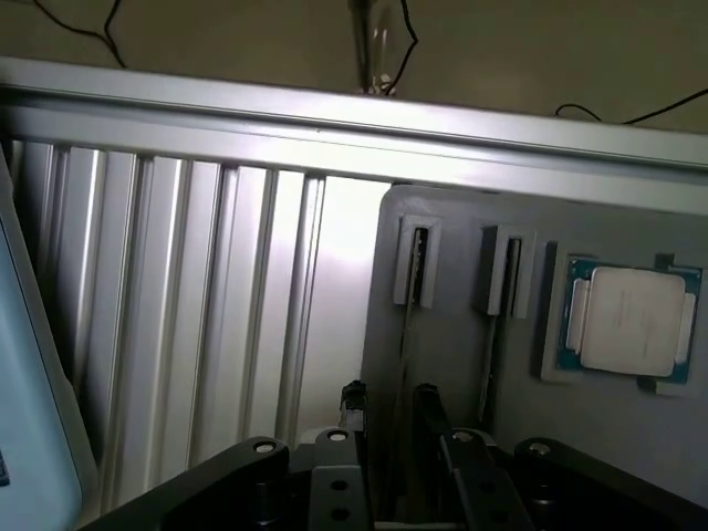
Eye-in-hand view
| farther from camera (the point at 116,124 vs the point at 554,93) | The point at 554,93 |
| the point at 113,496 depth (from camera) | 20.2 centimetres |
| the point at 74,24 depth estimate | 107.8 centimetres |
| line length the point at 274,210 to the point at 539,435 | 15.3 centimetres |
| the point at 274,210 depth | 19.8 centimetres |
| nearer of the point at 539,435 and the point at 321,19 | The point at 539,435 |
